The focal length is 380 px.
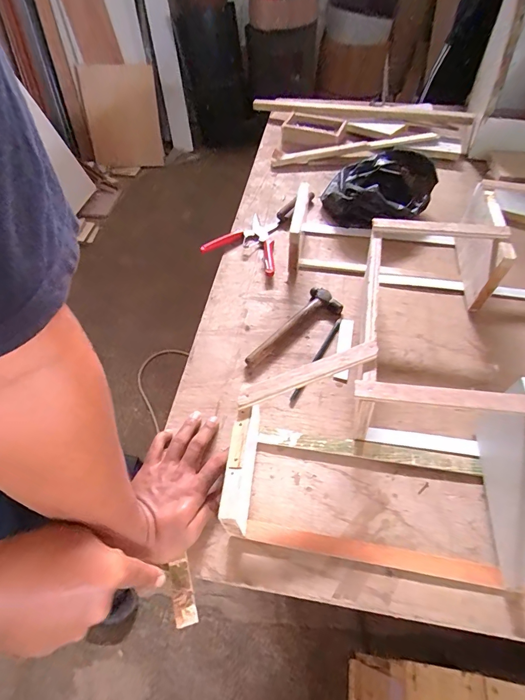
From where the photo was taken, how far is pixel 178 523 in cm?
40.2

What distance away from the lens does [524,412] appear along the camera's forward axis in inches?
14.60

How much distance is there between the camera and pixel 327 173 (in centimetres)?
80.4

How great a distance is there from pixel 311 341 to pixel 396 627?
2.468ft

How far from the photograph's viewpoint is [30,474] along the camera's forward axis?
252 millimetres

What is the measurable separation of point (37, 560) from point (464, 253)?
2.332 feet

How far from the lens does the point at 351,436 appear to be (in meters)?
0.490

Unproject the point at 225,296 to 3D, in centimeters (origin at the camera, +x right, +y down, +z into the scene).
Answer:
(-6.3, -8.9, 63.4)

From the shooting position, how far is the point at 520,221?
686mm

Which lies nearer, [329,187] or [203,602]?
[329,187]

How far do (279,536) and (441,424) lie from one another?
251 millimetres

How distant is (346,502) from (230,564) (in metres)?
0.148

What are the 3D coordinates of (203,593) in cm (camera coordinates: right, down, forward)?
(-15.7, 64.2, 99.7)

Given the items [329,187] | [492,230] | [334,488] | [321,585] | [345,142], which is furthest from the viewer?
[345,142]

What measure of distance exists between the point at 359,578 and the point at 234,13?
2.026 meters

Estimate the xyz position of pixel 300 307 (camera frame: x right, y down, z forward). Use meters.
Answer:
(0.062, -0.070, 0.618)

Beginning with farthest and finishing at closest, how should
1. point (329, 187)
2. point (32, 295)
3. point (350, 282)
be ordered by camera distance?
point (329, 187) → point (350, 282) → point (32, 295)

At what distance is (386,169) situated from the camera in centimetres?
72.8

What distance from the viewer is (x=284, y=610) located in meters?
0.958

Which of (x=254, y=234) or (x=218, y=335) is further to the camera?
(x=254, y=234)

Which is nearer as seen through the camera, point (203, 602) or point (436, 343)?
point (436, 343)

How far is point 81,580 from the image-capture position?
0.286 meters

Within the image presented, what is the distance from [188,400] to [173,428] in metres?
0.045
